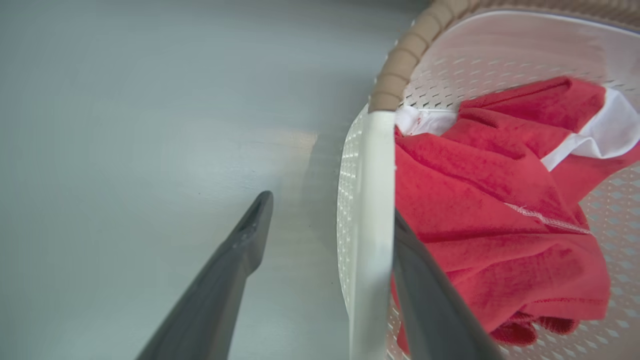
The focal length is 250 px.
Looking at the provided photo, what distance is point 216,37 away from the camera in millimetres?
205

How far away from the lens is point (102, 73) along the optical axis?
0.629 ft

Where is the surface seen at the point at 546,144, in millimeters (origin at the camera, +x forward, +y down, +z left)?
(160, -31, -152)

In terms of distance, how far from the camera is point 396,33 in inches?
9.08

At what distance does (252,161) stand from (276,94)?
6.3cm

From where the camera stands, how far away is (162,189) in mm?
207

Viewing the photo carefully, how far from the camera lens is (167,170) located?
0.21 m

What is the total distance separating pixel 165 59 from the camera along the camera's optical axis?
20.0 centimetres

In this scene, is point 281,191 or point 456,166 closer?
point 456,166

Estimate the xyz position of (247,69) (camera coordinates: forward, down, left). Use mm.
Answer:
(212, -106, 64)

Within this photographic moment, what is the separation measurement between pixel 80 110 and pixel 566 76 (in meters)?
0.36

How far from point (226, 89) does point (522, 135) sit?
0.751ft

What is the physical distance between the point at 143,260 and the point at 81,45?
0.604ft

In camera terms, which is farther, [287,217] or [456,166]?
[287,217]

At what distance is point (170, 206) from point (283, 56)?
16.4 cm

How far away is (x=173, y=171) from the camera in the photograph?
0.21 meters

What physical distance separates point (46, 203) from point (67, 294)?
0.08 m

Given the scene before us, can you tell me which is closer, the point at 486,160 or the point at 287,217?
the point at 486,160

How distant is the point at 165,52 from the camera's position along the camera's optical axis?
0.20m

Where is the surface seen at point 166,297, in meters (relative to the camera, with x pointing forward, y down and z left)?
(0.216, 0.096, 0.138)

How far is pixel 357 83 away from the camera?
9.08 inches
